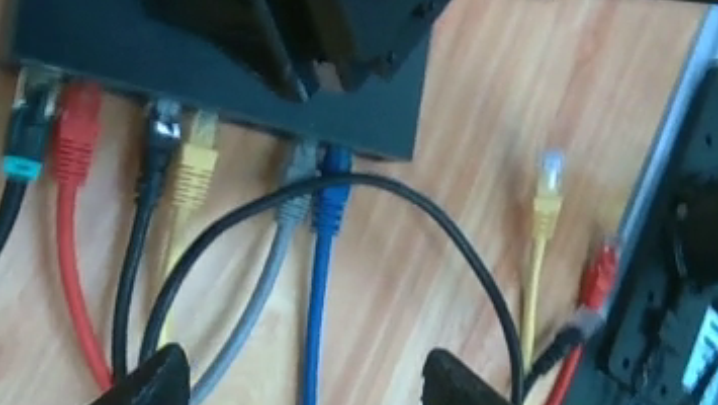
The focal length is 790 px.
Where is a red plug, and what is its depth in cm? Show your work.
Position in the image: (77, 132)
Edge pixels: (77, 84), (77, 189)
Size in the image = 189 - 84 = 105 px
Real size ~ 3.4 cm
Depth = focal length * real size / size in the image = 790 * 3.4 / 105 = 25.6 cm
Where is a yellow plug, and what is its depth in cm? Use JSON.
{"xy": [549, 197], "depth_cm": 36.3}
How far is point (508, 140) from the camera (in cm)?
38.2
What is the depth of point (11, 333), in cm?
26.3
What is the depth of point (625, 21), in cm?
42.3
